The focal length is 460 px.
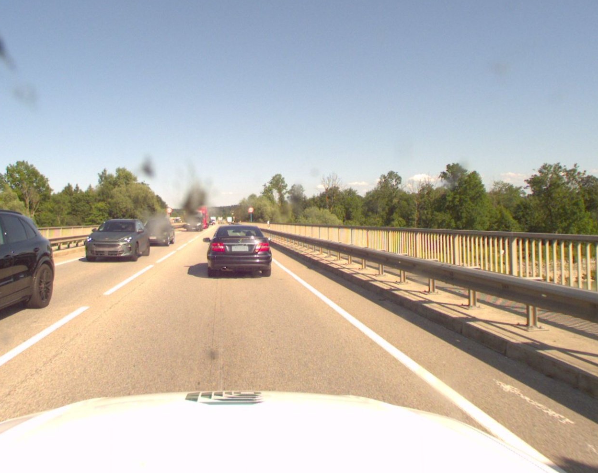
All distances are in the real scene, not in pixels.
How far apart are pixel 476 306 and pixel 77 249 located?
63.4ft

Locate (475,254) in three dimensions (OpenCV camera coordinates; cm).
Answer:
(326, 33, 977)

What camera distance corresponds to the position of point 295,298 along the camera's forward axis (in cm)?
921

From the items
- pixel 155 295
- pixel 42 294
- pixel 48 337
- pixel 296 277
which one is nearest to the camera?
pixel 48 337

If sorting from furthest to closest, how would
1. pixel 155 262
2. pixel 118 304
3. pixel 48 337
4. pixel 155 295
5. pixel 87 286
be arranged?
pixel 155 262, pixel 87 286, pixel 155 295, pixel 118 304, pixel 48 337

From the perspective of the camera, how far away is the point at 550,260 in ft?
25.4

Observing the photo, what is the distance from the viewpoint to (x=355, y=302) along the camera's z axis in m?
9.05

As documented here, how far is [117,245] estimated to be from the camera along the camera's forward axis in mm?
15822

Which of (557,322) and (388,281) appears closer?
(557,322)

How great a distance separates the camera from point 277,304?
28.2 feet

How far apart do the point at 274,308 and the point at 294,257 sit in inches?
447

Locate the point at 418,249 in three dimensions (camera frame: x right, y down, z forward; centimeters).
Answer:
(279, 31, 1221)

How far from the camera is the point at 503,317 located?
6968 millimetres

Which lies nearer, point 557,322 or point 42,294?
point 557,322

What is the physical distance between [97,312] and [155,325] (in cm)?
151

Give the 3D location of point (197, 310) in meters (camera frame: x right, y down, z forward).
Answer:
(-1.80, 1.26, 7.89)

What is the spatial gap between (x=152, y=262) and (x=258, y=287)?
7.64m

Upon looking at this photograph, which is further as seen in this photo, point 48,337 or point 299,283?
point 299,283

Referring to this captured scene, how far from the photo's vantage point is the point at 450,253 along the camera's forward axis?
10714 mm

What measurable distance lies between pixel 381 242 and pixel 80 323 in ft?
33.1

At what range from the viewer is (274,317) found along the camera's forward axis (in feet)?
24.5

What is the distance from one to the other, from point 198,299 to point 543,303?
5.66 m

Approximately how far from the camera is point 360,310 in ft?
27.3
